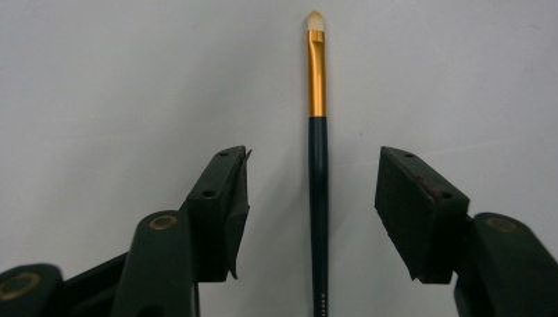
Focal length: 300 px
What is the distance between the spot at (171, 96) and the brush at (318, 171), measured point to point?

About 7.1 cm, straight-line.

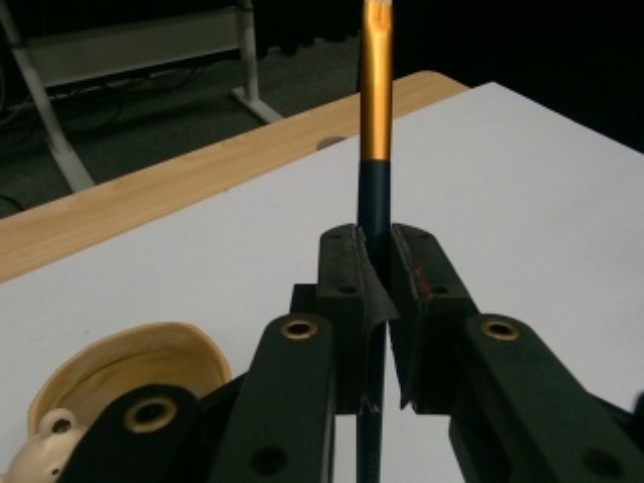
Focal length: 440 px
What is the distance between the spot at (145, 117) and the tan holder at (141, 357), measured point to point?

About 173.4 cm, straight-line.

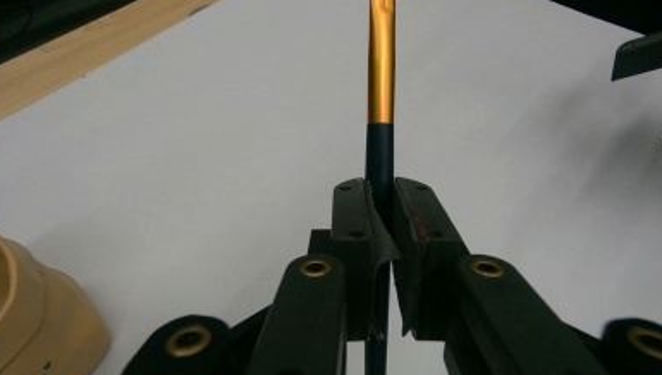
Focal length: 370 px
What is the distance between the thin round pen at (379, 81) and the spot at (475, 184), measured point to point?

About 19.5 cm, straight-line.

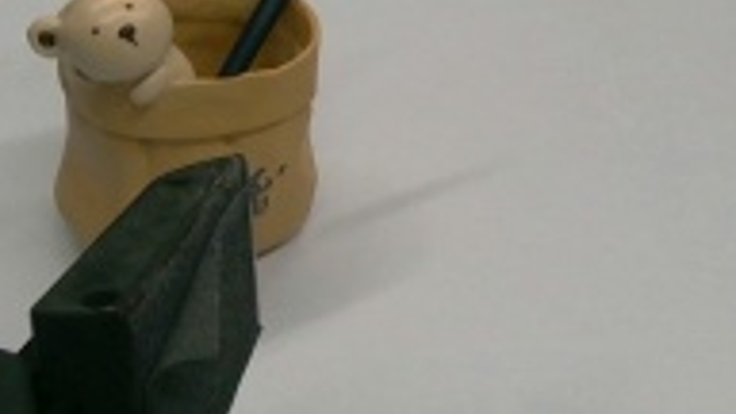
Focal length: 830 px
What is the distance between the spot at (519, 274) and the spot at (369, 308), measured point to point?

About 5.8 cm, straight-line.

